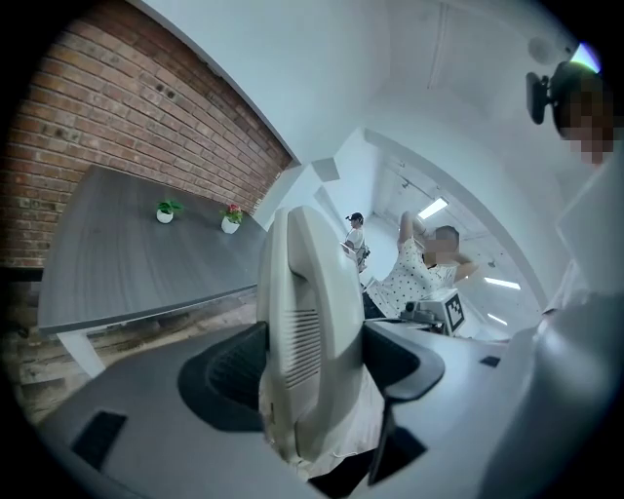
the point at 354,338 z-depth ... 9.2 centimeters
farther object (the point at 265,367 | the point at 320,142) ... the point at 320,142
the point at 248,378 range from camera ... 7.7 centimeters
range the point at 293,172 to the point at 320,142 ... 37.5 centimeters
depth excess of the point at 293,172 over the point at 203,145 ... 61.2 centimeters
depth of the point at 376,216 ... 494.7 centimeters
